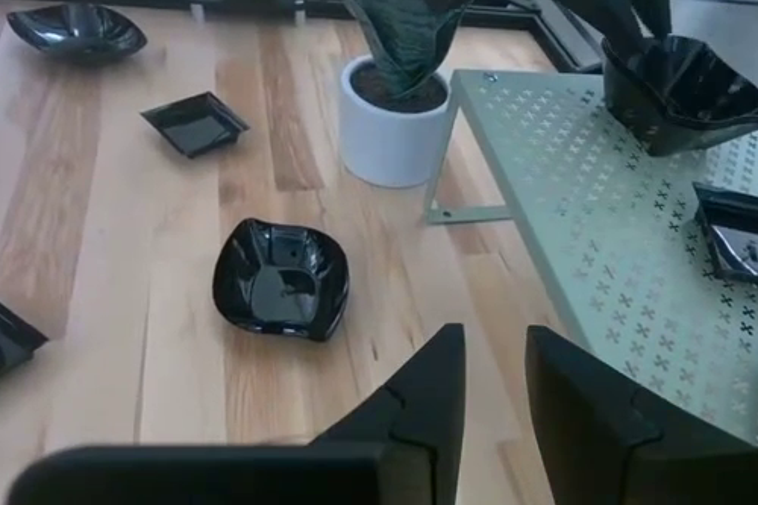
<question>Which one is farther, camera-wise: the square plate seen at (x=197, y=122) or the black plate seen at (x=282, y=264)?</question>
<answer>The square plate sits farther back.</answer>
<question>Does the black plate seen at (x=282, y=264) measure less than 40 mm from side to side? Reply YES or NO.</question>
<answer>NO</answer>
